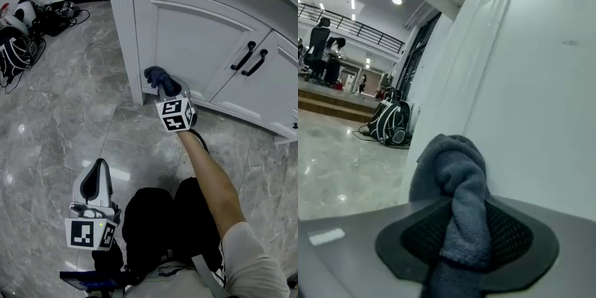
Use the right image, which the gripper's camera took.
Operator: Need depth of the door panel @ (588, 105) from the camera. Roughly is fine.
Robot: 5 centimetres
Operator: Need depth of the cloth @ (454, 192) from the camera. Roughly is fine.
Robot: 10 centimetres
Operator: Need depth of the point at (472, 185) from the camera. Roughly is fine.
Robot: 10 centimetres
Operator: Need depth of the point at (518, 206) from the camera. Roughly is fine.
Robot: 8 centimetres
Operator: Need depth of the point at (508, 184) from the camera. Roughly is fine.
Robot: 9 centimetres
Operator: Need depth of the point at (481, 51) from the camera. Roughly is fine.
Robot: 12 centimetres
